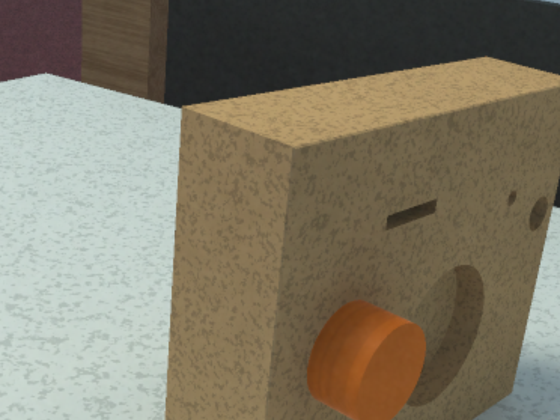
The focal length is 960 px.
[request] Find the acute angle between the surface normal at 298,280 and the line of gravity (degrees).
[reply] 90°
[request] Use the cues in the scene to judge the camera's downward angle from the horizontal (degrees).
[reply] 21°
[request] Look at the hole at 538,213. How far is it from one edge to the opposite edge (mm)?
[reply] 14 mm
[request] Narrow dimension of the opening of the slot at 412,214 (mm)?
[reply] 5 mm
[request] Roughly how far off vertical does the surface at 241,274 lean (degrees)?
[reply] 0°
